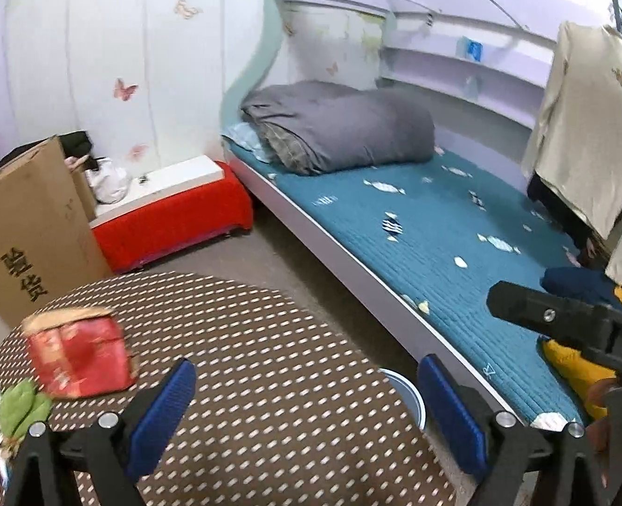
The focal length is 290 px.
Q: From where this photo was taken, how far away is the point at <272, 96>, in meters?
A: About 1.301m.
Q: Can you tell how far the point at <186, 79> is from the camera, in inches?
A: About 46.3in.
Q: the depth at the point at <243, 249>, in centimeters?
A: About 145.2cm.
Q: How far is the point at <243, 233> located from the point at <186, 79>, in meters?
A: About 0.915m.
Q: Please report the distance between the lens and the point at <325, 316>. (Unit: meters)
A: About 1.142m.
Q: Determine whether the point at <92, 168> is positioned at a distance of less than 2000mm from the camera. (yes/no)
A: Yes.
